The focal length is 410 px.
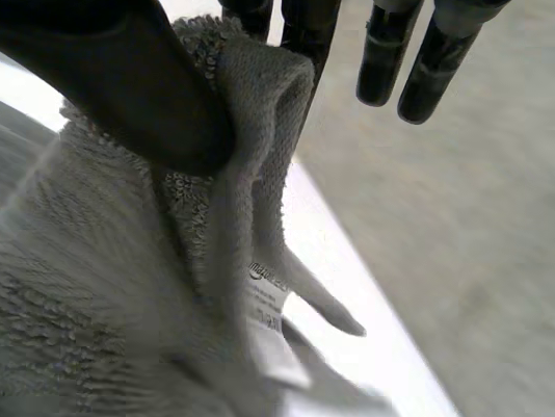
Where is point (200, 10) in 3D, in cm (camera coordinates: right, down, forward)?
(-13.8, -35.0, 71.7)

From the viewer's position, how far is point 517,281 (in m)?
0.537

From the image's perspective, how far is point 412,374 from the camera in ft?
1.725

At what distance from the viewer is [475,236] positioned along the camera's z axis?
0.578 m

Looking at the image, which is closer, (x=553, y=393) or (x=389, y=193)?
(x=553, y=393)

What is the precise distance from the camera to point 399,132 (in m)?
0.679

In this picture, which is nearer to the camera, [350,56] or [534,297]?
[534,297]

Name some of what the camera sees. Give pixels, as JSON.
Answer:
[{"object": "small white label", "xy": [264, 312]}]

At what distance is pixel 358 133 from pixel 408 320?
0.323 m

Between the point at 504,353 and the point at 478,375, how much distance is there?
1.75 inches

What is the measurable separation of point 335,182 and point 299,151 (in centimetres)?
10.7

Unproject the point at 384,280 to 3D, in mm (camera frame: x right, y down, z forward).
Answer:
(164, 111, 642)

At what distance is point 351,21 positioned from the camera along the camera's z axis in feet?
2.584

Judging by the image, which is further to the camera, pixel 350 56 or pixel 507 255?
pixel 350 56

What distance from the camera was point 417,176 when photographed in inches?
25.40

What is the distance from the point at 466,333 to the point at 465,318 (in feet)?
0.062

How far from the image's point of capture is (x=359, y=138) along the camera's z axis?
2.375 feet

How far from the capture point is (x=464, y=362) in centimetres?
55.4
